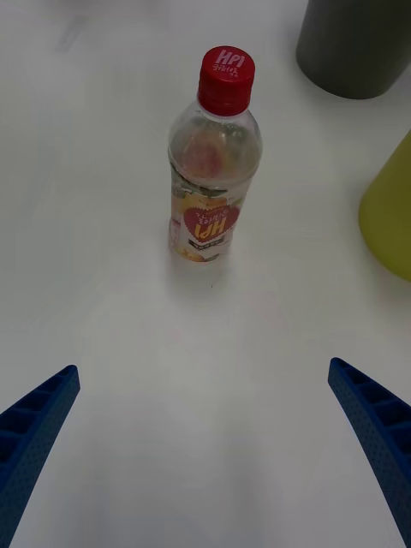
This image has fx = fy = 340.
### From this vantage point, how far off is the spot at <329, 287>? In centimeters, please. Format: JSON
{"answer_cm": 36.7}

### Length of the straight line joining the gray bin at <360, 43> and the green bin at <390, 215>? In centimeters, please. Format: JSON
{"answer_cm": 22.8}

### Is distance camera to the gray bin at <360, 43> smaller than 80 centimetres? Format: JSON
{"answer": true}

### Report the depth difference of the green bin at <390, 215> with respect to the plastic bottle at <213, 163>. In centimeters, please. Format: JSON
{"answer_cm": 12.6}

